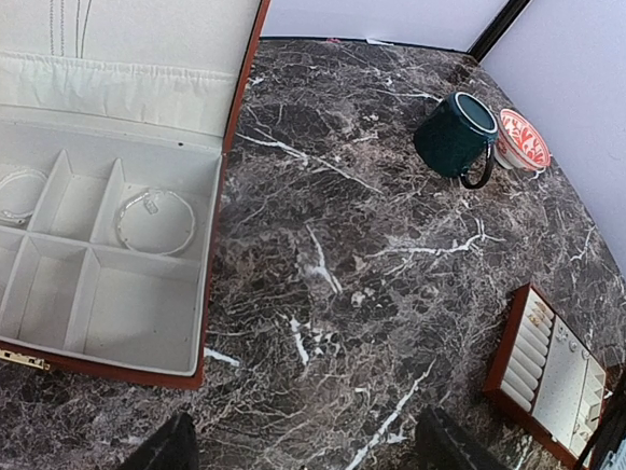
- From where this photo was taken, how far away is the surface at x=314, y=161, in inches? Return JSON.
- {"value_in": 15.4}
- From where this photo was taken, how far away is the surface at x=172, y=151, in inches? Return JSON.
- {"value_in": 10.6}
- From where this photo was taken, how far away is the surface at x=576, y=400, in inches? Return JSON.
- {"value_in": 13.5}
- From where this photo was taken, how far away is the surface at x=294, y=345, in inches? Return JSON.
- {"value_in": 11.4}
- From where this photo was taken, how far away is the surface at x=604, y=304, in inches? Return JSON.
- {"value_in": 19.6}
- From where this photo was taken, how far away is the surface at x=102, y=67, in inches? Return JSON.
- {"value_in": 8.9}
